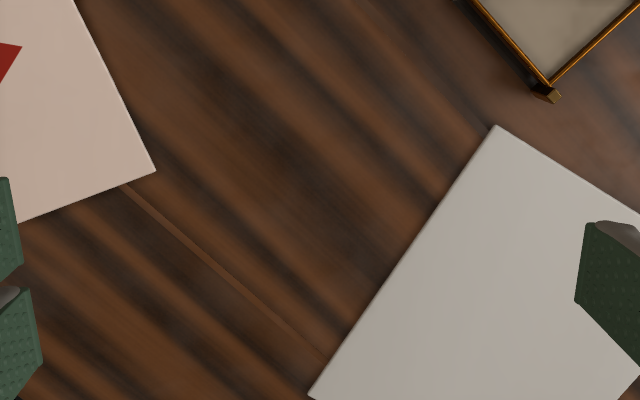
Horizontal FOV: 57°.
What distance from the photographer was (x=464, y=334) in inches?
18.01

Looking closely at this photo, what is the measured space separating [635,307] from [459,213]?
28.0 cm

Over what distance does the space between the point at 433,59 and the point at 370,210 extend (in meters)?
0.115

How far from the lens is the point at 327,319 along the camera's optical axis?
45.8cm

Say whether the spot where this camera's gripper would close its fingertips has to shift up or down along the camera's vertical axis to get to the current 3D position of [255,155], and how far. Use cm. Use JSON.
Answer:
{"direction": "up", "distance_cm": 5.2}

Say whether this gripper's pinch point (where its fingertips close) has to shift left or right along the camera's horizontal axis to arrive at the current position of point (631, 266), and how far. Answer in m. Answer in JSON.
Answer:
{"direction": "right", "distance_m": 0.084}

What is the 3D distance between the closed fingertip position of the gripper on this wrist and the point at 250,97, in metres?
0.252

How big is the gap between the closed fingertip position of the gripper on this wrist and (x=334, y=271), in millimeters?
273

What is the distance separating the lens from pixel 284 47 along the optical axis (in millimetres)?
394

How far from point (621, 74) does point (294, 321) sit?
29.6 centimetres

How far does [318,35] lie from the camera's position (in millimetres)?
392

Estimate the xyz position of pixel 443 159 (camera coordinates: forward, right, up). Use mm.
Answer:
(418, 88, 29)

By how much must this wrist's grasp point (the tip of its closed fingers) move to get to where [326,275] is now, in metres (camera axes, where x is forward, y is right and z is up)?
(0.272, 0.009, -0.037)

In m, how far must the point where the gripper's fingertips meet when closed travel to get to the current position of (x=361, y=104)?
0.249

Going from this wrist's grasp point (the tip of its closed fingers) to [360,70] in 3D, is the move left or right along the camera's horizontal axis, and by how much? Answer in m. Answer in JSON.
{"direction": "right", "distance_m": 0.031}

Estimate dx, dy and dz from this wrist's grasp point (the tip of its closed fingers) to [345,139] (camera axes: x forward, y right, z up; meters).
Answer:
(0.239, 0.022, 0.063)

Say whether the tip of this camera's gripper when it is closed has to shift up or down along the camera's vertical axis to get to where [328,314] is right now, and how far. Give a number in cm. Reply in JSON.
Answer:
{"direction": "down", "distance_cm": 6.9}

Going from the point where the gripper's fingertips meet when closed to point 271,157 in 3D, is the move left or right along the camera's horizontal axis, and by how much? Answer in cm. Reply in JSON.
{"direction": "left", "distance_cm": 3.1}

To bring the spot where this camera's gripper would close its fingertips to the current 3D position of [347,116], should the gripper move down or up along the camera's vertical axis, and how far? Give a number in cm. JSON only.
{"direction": "up", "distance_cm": 7.9}

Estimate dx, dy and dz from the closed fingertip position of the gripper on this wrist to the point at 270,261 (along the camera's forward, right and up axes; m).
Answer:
(0.268, -0.034, -0.026)
